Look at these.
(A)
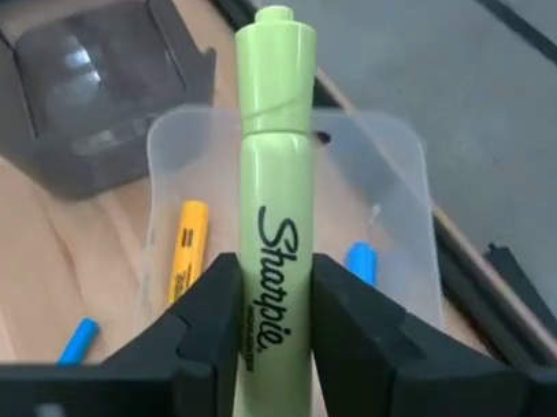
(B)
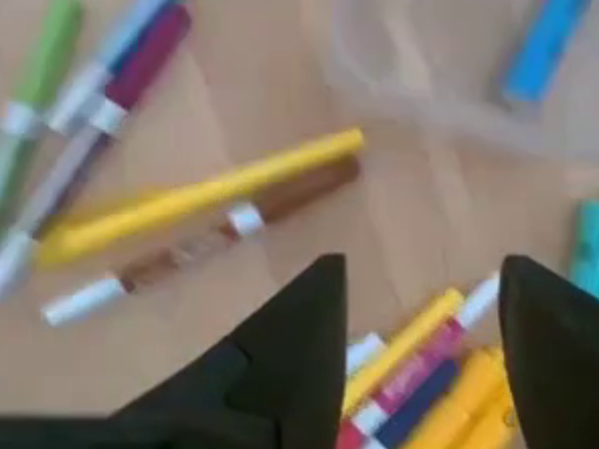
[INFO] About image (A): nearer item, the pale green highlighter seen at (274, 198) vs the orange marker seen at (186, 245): pale green highlighter
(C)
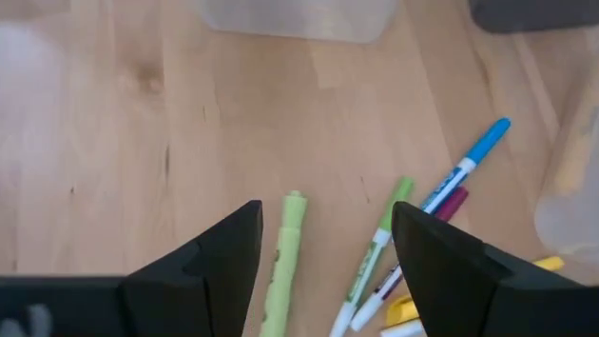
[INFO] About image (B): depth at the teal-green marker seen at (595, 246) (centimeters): 28.1
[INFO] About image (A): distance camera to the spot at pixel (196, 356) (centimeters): 6.0
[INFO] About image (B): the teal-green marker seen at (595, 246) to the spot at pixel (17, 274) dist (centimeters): 24.1
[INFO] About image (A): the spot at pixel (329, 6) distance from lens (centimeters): 158.7
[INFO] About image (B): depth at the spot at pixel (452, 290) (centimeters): 28.5
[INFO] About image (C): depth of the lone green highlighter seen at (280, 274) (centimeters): 23.2
